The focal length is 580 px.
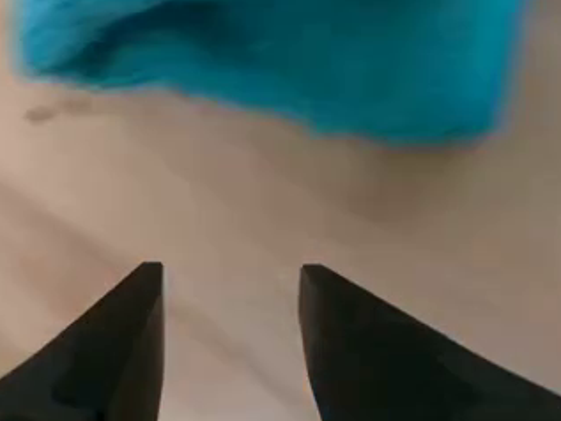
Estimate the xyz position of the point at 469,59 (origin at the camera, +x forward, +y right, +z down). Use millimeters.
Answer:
(102, 31, -26)

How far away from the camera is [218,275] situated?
13.5 cm

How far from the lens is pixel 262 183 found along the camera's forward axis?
0.413ft

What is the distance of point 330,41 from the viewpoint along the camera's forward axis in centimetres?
10.6

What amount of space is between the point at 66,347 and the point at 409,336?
0.143 feet

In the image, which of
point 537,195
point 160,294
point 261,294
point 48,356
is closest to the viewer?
point 48,356

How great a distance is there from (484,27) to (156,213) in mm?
79

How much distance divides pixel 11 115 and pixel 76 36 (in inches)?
1.93

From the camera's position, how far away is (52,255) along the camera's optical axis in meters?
0.15

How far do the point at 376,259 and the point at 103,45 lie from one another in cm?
7.0

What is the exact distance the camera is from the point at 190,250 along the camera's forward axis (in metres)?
0.14

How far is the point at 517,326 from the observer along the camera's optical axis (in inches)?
4.68

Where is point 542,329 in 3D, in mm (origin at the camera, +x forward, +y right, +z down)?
(118, 49, 22)

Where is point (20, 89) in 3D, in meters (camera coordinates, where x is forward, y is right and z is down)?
(0.138, -0.066, -0.031)

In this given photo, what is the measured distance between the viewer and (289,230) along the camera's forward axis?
0.417 feet

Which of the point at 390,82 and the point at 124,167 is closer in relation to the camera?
the point at 390,82

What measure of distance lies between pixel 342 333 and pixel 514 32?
2.26 inches

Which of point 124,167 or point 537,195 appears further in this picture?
point 124,167

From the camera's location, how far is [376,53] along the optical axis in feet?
0.34

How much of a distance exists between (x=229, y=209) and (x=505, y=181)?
0.182 ft

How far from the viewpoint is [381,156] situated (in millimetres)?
118

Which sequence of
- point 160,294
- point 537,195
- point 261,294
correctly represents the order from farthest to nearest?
1. point 261,294
2. point 537,195
3. point 160,294
